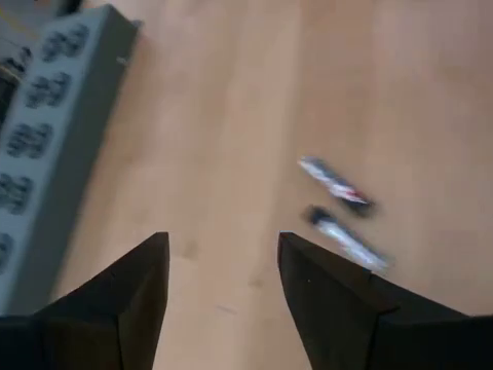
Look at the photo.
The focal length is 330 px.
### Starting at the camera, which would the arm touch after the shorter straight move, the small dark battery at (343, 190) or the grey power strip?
the small dark battery

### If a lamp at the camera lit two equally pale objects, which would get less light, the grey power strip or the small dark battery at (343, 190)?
the grey power strip

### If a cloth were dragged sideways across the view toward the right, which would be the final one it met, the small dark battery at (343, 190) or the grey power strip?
the small dark battery

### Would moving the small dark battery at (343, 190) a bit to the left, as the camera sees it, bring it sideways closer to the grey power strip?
yes

